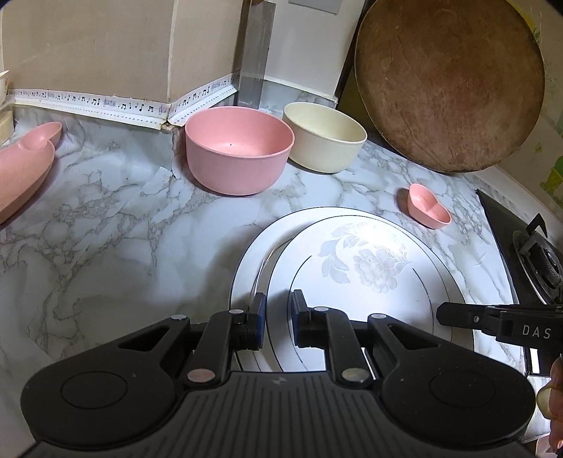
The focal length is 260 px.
the plain plate seen at <253, 254>/the spot at <270, 80> closer to camera	The plain plate seen at <253, 254>
sensor-to-spot at <416, 140> distance	40 cm
the counter seen at <105, 246> depth from viewpoint	19 cm
the spot at <432, 363> depth from viewpoint	6 cm
